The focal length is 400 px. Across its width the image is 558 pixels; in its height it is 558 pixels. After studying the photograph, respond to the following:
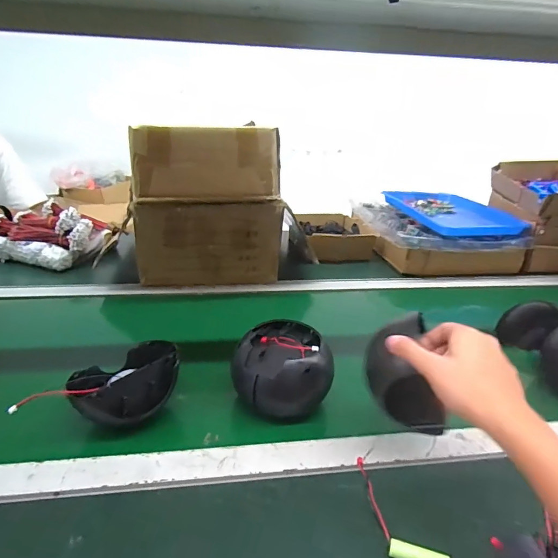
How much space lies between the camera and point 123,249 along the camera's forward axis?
1.05 m

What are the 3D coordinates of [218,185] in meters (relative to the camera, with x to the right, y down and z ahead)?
(-0.116, -0.179, 0.758)

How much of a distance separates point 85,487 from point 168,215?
0.49 m

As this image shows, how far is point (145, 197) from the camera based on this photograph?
2.358 feet

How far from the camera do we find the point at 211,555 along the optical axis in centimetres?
35.3

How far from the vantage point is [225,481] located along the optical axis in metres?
0.42

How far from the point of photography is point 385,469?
445 mm

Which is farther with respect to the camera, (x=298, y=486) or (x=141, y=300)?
(x=141, y=300)

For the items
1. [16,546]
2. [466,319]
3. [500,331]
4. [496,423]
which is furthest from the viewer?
[466,319]

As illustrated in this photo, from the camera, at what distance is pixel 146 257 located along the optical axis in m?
0.78

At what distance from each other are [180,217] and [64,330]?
394mm

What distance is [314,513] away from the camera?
1.305 ft

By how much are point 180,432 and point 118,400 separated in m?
0.13

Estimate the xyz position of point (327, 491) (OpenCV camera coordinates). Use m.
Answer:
(0.050, 0.220, 0.418)

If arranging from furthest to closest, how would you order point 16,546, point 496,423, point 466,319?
point 466,319 → point 16,546 → point 496,423

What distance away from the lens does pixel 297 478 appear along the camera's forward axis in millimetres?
430

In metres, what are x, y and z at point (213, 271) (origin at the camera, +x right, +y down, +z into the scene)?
(-0.138, -0.017, 0.830)

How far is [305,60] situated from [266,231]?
1025mm

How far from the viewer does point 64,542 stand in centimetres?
35.2

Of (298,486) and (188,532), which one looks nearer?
(188,532)

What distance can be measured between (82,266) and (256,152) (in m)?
0.48

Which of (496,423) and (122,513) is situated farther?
(122,513)

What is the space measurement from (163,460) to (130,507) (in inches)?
2.33
